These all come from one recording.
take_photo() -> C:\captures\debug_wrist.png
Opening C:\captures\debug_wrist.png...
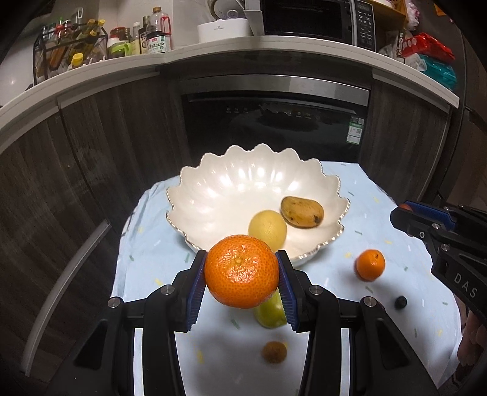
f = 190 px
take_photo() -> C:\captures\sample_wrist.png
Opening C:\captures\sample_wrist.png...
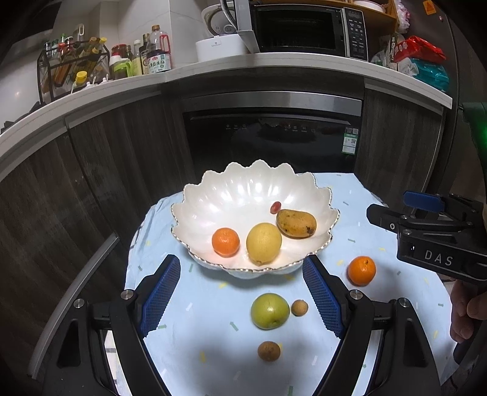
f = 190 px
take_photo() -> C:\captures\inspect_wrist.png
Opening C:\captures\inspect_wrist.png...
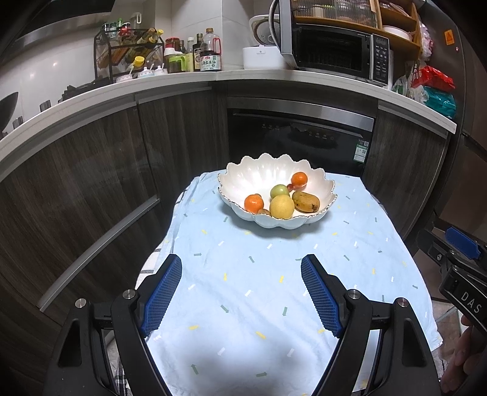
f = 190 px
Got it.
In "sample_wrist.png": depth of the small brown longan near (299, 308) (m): 0.21
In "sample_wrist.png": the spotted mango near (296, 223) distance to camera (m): 0.30
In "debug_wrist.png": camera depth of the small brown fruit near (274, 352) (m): 0.15
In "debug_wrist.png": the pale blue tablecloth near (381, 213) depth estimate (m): 0.30
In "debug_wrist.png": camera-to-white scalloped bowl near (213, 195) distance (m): 0.35
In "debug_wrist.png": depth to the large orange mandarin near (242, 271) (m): 0.09
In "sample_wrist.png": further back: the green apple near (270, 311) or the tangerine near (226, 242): tangerine
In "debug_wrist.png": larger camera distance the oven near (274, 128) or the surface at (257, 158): oven near (274, 128)
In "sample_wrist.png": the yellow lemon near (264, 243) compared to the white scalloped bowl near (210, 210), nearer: yellow lemon
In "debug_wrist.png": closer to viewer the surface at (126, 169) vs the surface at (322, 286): surface at (322, 286)
